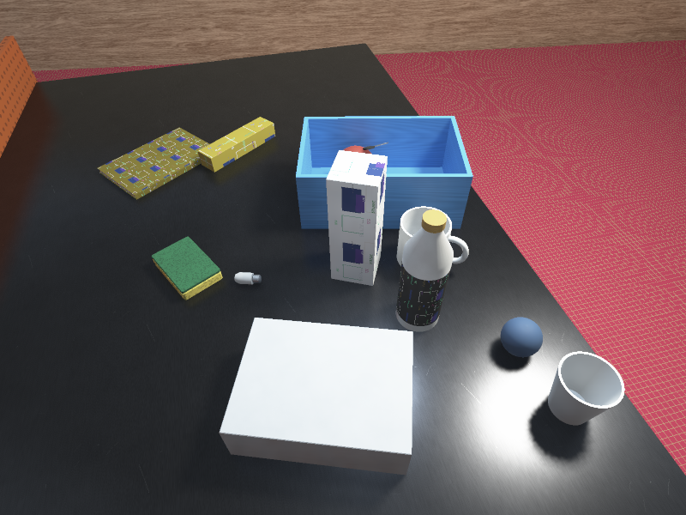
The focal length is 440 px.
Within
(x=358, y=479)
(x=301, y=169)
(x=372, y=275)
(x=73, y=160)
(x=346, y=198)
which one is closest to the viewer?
(x=358, y=479)

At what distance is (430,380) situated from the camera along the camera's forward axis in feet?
2.040

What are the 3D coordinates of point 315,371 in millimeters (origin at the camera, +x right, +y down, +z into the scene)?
(-35, 143, 558)

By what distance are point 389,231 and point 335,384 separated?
0.366m

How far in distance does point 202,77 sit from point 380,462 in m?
1.170

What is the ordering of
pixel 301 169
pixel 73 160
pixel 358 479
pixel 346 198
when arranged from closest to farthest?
pixel 358 479
pixel 346 198
pixel 301 169
pixel 73 160

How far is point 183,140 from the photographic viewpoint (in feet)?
3.391

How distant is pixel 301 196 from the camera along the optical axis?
0.783 metres

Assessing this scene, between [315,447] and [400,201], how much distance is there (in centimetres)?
44.4

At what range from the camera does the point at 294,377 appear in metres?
0.552

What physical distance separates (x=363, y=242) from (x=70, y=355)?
1.534ft

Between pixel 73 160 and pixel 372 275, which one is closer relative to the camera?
pixel 372 275

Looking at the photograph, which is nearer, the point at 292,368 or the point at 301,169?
the point at 292,368

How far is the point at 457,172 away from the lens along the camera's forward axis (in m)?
0.822

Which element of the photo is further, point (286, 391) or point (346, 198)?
point (346, 198)

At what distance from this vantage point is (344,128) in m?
0.896

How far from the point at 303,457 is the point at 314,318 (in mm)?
220

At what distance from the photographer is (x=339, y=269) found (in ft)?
2.393

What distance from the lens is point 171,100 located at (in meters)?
1.190

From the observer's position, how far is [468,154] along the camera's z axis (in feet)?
7.880

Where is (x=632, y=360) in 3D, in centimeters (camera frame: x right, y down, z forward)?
(100.5, 35.9, 153.4)

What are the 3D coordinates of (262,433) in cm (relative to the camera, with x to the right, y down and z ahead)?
(-9.2, 20.0, 50.5)

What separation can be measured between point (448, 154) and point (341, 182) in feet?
1.276
